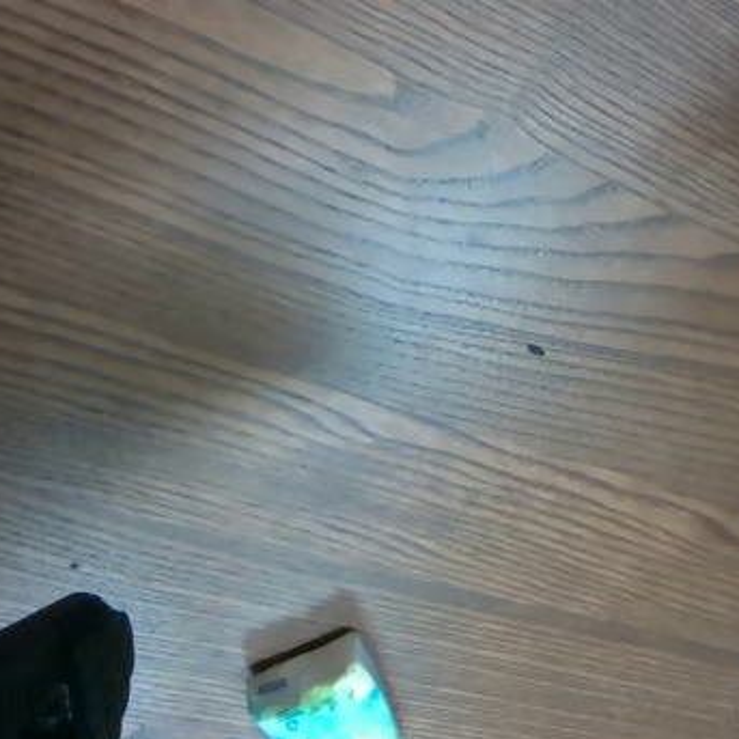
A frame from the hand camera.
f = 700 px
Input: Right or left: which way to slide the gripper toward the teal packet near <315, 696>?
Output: Left.
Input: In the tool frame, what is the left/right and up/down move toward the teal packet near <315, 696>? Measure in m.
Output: Left by 0.05 meters and down by 0.16 meters.
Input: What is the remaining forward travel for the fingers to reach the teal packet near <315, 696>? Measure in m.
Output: About 0.13 meters.
